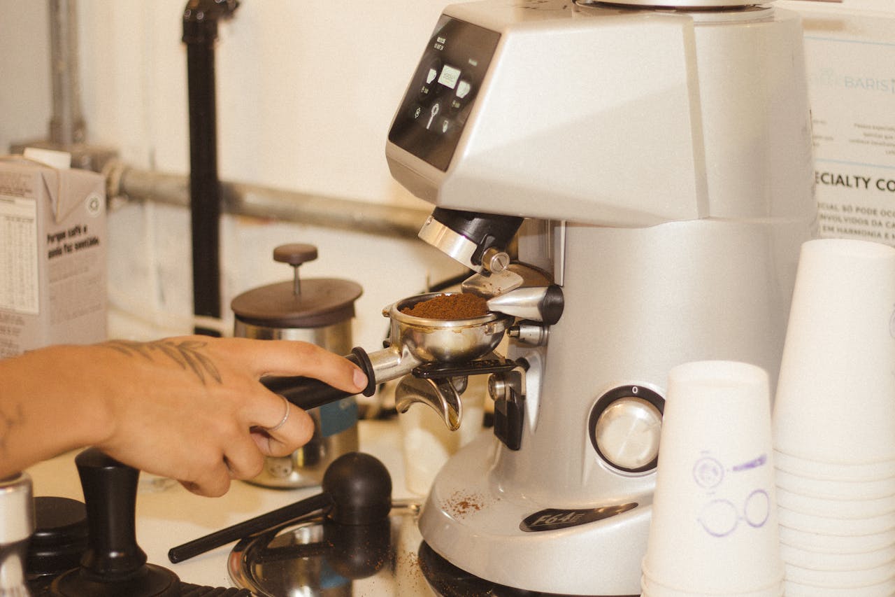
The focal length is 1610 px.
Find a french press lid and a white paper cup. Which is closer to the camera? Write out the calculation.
French press lid: pixel (298, 297), depth: about 118.6 cm
White paper cup: pixel (715, 483), depth: about 82.5 cm
Comparison: 82.5 < 118.6
Closer to the camera: white paper cup
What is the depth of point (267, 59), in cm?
139.1
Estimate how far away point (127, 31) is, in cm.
147.9
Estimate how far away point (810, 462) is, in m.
0.87
